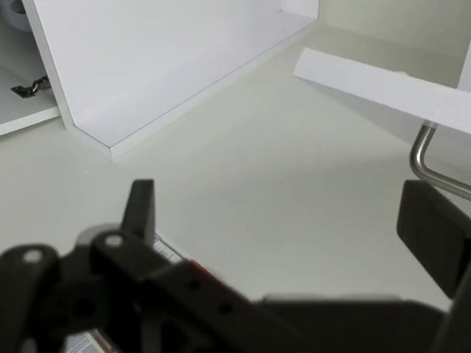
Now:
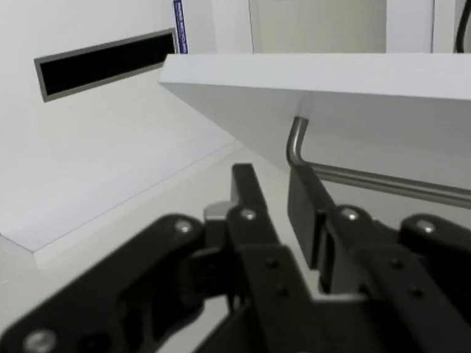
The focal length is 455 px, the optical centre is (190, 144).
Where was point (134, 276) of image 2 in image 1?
on the gripper
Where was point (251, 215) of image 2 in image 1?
on the gripper
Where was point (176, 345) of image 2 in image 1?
[245, 245]
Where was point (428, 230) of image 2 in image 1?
on the gripper
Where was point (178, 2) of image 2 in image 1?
out of view
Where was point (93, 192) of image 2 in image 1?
[156, 87]
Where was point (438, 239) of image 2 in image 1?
on the gripper
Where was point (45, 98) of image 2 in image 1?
out of view
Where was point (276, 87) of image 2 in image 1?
[426, 120]
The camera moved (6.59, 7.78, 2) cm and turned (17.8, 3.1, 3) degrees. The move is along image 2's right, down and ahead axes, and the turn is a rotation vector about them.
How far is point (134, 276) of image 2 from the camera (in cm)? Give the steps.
Same point in image 1: it moves with the camera, so can't triangulate
Estimated depth ≈ 9.9 cm
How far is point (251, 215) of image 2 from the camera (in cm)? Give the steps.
Same point in image 1: it moves with the camera, so can't triangulate
Estimated depth ≈ 12.7 cm
